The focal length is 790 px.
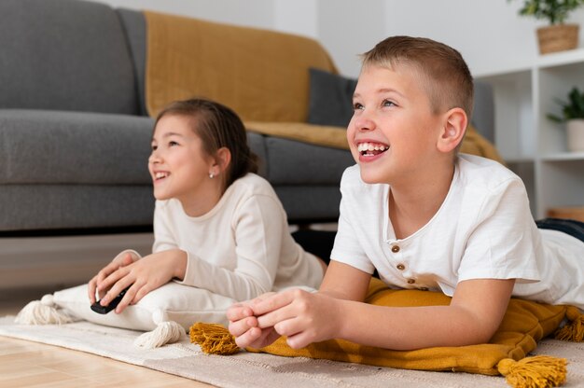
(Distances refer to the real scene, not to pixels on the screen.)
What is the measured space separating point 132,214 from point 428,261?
1.21 meters

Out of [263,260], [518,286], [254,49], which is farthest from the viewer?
[254,49]

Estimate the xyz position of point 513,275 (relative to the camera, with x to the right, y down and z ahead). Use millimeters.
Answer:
(329, 121, 1181)

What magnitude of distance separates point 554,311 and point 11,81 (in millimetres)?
2031

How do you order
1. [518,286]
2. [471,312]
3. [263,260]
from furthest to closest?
[263,260] > [518,286] > [471,312]

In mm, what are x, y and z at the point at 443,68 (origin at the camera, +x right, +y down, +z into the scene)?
(239, -198, 1250)

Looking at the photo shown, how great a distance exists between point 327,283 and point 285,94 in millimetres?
2244

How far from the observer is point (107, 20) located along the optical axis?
312cm

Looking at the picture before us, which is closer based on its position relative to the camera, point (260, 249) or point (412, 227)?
point (412, 227)

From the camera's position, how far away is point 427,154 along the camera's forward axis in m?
1.25

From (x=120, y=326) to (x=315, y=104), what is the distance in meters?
2.15

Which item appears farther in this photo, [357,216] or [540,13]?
[540,13]

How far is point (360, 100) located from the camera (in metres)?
1.26

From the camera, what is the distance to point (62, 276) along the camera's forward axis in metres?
2.98

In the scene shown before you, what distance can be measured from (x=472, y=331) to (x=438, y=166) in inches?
11.0

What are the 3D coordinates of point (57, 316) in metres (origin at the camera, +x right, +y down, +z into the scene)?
(-0.49, 0.26, 1.67)

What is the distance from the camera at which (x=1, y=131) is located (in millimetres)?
2014

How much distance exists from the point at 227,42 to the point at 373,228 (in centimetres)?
223

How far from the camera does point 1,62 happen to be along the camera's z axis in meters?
2.73

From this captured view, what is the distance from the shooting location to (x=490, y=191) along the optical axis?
48.0 inches

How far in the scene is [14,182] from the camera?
204 centimetres

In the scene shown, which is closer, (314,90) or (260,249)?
(260,249)

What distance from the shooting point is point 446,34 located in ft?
14.5
